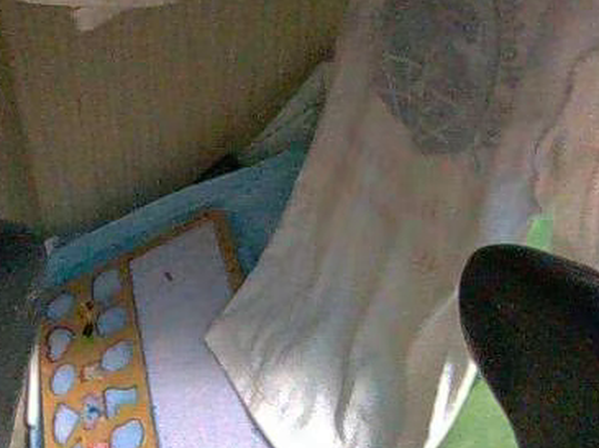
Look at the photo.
<question>From where this photo was taken, how far away is pixel (10, 109)? I need it in cm.</question>
<answer>Pixel (10, 109) sits about 55.8cm away.</answer>
<question>Depth check: is pixel (68, 143) in front of pixel (525, 110) from the camera's point of view? Reply YES or NO.</question>
<answer>NO</answer>
<question>Please tell me the depth of pixel (127, 279) as seen from the camera. I need it in cm.</question>
<answer>Pixel (127, 279) sits about 63.5cm away.</answer>
<question>what depth is pixel (263, 225) at
I need it in cm.</question>
<answer>Its depth is about 63.3cm.</answer>
<question>Is pixel (429, 396) less than 100cm away from where the picture was taken? Reply YES or NO.</question>
<answer>YES</answer>
<question>If I'm looking through this camera, how far away is pixel (209, 227)? I need it in cm.</question>
<answer>It's 64.5cm away.</answer>
